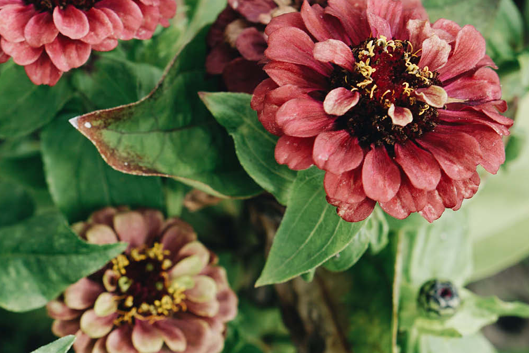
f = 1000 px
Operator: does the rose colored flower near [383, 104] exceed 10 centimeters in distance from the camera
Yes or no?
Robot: Yes.
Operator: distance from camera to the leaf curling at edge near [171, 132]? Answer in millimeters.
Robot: 265 millimeters.
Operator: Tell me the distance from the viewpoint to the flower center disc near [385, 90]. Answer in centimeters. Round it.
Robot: 23 centimeters.
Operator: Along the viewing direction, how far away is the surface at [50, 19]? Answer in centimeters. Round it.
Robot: 24 centimeters.
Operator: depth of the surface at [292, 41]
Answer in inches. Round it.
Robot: 9 inches.
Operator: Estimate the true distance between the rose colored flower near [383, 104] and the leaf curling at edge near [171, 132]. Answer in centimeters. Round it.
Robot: 6 centimeters.
